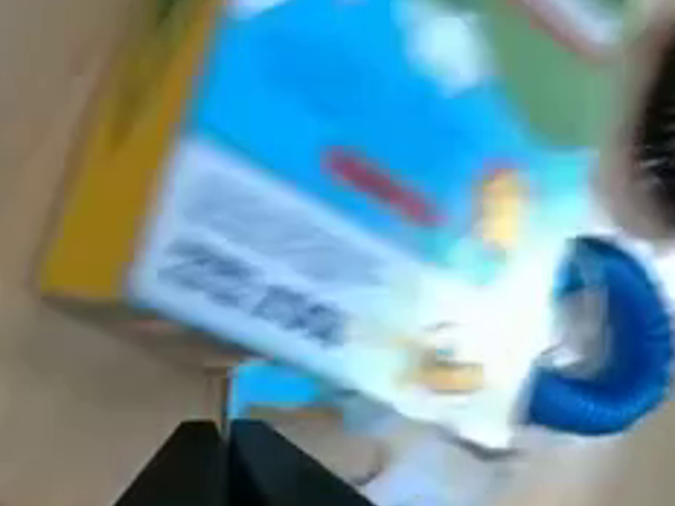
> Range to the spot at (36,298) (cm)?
12.6 cm
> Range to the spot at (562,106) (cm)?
15.4 cm
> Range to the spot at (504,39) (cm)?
14.6 cm
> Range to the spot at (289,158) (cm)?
12.0 cm
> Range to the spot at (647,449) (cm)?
22.3 cm
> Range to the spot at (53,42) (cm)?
12.8 cm
